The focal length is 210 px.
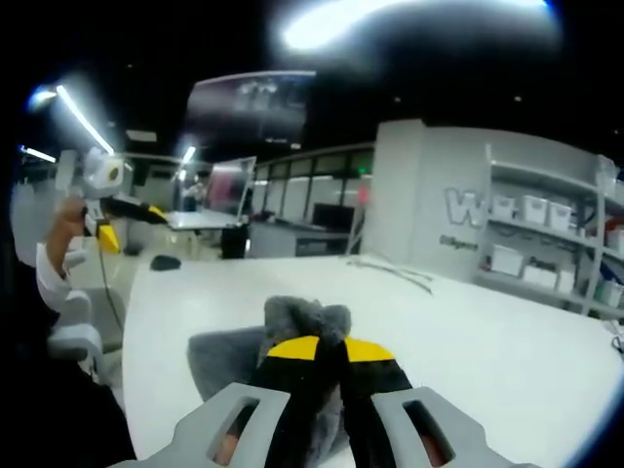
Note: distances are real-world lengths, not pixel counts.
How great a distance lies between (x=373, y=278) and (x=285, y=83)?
84.7 cm

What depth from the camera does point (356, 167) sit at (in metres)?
3.851

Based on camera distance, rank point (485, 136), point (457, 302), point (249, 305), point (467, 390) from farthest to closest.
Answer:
point (485, 136), point (457, 302), point (249, 305), point (467, 390)

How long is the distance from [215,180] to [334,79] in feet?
8.007

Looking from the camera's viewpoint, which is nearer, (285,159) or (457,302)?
(457,302)

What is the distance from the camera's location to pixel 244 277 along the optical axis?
1.820ft

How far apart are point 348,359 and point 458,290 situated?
85.1 cm

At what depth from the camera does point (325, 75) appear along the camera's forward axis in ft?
6.938

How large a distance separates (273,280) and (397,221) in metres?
2.399

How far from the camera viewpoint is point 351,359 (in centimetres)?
8.2

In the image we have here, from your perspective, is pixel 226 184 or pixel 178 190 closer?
pixel 226 184

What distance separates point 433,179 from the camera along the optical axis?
2469 millimetres

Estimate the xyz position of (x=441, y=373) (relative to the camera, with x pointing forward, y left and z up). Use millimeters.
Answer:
(235, -181, -204)

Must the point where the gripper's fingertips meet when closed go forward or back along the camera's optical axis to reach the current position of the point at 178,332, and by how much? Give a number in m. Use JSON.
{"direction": "forward", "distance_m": 0.113}

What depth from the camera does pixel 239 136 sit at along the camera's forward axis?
2.205 feet

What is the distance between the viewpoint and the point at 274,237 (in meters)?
2.559

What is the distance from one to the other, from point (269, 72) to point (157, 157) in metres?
5.403

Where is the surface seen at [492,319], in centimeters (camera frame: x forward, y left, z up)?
(42.9, -49.8, -22.7)

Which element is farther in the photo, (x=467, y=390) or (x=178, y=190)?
(x=178, y=190)

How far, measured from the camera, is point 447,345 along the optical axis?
31.8 centimetres

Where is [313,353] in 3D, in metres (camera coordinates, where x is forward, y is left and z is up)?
(0.085, 0.005, -0.051)

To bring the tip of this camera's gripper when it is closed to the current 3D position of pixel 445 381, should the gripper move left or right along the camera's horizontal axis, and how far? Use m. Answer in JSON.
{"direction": "right", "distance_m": 0.167}

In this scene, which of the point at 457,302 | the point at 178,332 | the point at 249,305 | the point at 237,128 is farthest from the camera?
the point at 237,128

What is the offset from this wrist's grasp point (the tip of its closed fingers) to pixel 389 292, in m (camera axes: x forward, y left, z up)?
(0.489, -0.194, -0.104)

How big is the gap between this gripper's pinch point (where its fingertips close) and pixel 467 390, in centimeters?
25.8

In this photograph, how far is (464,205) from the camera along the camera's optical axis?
2.189m

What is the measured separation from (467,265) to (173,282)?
9.165 feet
